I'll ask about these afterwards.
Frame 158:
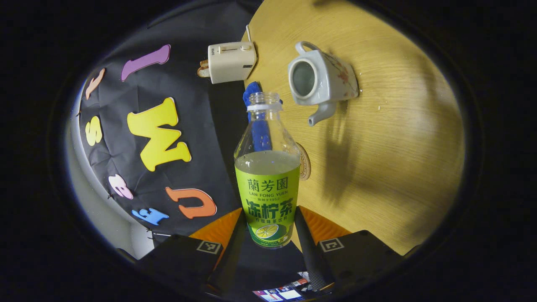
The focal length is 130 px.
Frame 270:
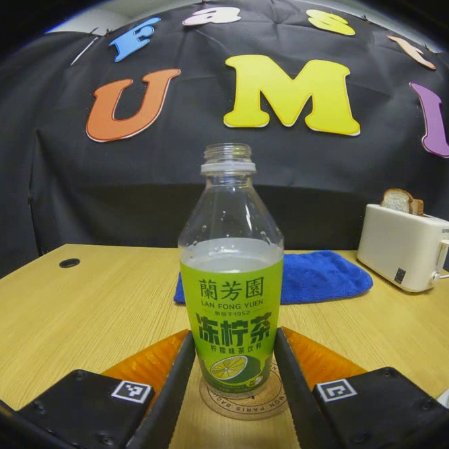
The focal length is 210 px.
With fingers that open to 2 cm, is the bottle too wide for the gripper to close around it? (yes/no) yes
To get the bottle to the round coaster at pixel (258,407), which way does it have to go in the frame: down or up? down
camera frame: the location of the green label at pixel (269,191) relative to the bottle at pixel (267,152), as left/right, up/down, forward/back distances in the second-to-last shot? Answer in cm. right by 0.2 cm / down by 3.2 cm / back by 0.0 cm
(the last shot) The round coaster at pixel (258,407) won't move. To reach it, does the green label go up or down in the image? down
